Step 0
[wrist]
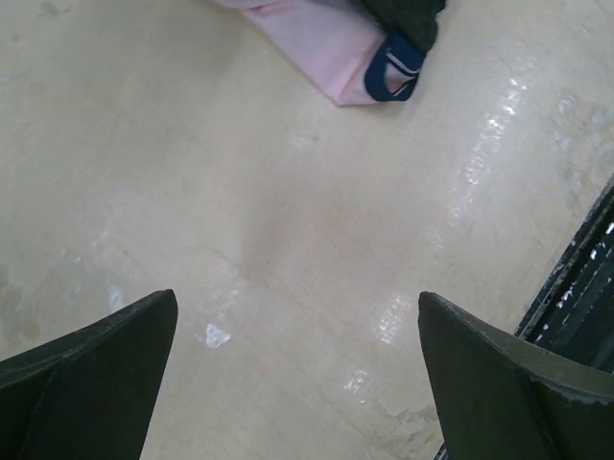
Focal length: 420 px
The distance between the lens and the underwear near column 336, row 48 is 26.3cm.
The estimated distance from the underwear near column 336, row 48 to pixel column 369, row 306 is 17.0cm.
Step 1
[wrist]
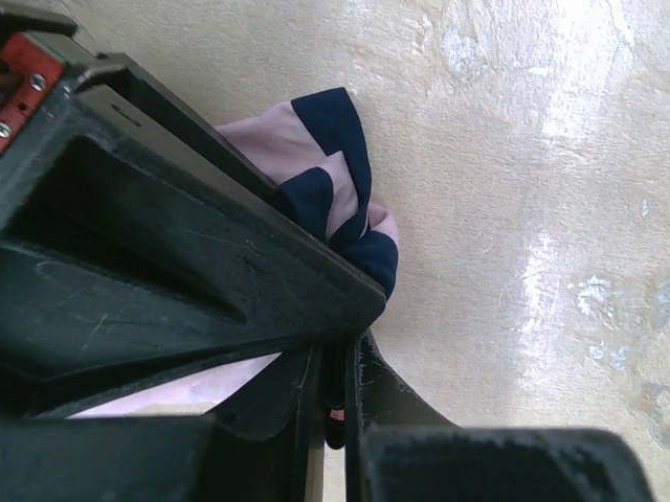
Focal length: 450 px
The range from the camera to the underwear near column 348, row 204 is 13.5cm.
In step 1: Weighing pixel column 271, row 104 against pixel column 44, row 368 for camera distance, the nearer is pixel column 44, row 368.
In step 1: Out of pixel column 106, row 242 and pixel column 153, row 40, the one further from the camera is pixel column 153, row 40.
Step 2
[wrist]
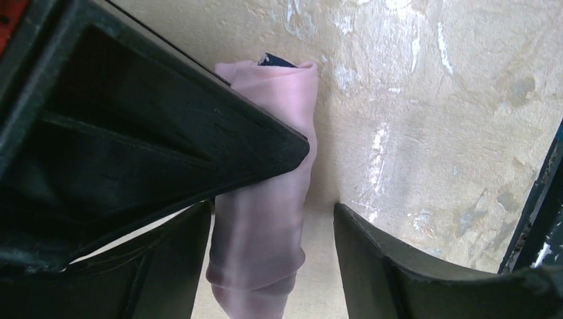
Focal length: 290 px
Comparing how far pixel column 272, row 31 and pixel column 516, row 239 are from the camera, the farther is pixel column 516, row 239.
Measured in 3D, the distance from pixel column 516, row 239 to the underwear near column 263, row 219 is 14.6cm.
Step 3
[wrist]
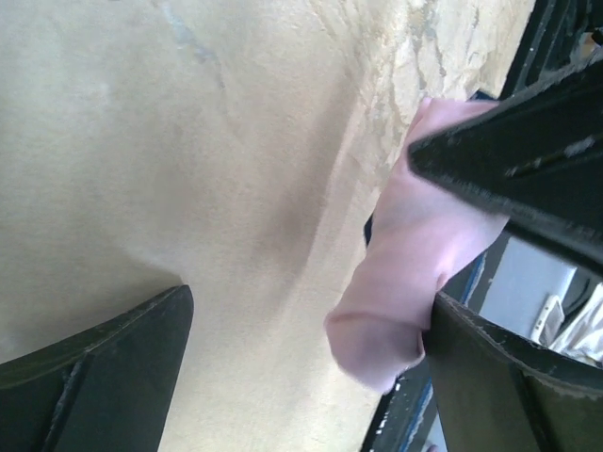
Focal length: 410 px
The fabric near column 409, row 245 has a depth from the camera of 13.5cm.
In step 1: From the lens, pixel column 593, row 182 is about 13.2cm away.
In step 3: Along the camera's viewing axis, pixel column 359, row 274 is 14.2cm out.
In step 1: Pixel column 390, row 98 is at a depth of 13.4cm.
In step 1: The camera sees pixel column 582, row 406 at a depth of 15.3cm.
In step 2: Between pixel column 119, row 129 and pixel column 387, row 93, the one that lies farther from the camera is pixel column 387, row 93.
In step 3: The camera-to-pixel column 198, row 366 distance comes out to 17.2cm.
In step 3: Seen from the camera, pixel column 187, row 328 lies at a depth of 14.4cm.
